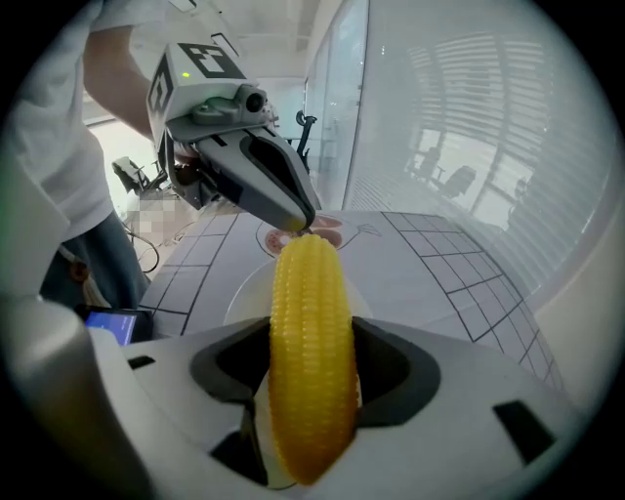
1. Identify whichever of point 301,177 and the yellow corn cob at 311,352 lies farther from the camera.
It would be point 301,177.
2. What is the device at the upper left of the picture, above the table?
It is another gripper, with grey jaws, a small camera and black-and-white square markers on it.
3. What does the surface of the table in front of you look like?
It is pale, with dark grid lines on its left and right sides and a printed picture near its far edge.
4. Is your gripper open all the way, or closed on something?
Closed on something.
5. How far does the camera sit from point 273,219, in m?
Looks like 0.110 m.
